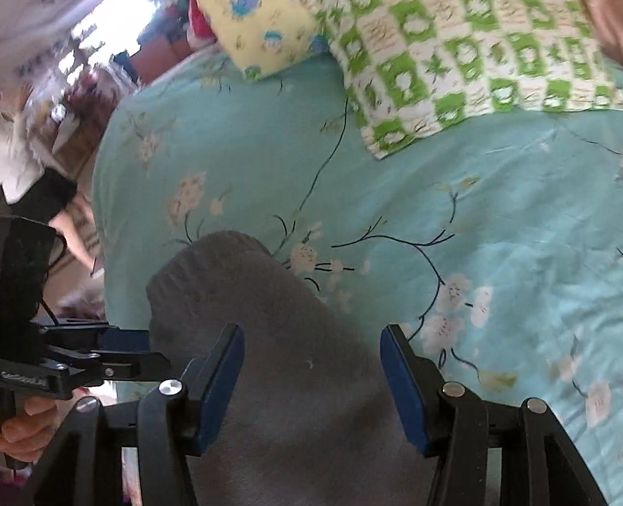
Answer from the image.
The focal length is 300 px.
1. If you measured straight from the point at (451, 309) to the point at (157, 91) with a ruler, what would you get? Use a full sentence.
The real-world distance between the point at (451, 309) and the point at (157, 91) is approximately 462 mm.
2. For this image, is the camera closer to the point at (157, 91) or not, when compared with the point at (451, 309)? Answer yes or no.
no
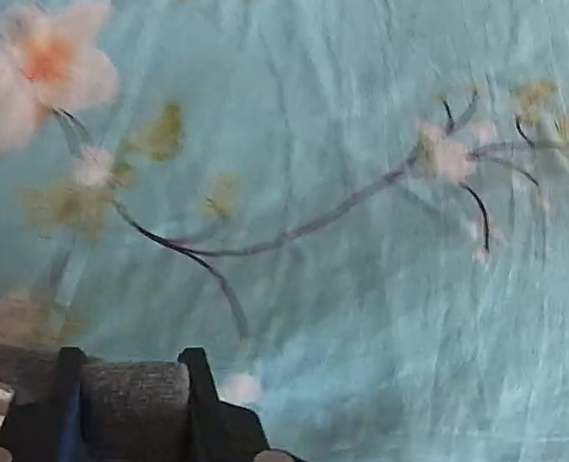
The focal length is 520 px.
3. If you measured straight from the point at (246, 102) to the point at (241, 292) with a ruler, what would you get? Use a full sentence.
The real-world distance between the point at (246, 102) and the point at (241, 292) is approximately 87 mm.
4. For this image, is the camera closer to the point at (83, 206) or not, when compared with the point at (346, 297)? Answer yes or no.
no
